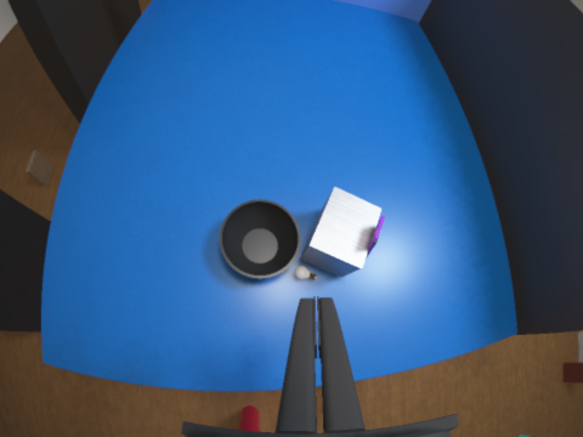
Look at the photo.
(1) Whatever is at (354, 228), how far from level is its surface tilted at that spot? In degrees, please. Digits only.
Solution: 0
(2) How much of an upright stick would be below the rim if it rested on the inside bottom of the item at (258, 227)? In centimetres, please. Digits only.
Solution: 5.7
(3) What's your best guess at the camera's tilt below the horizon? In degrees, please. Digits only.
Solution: 70
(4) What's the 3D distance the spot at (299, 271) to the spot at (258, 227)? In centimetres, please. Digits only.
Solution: 11.3
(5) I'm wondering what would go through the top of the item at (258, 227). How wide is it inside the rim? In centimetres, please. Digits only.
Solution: 12.7
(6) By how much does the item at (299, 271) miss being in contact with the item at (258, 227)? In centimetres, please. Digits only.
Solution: 2.4
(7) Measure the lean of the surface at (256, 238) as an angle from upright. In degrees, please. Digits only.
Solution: 90
